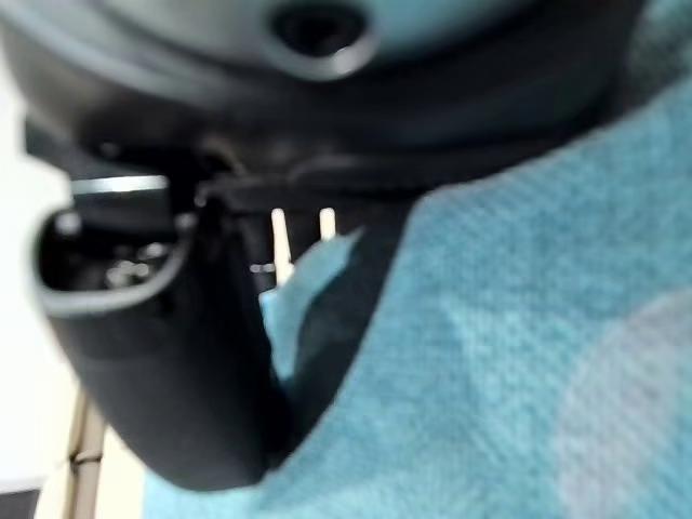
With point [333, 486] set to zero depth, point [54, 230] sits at -2.1 centimeters.
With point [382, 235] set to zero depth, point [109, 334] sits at -2.2 centimeters.
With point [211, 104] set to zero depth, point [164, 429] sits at 3.1 centimeters.
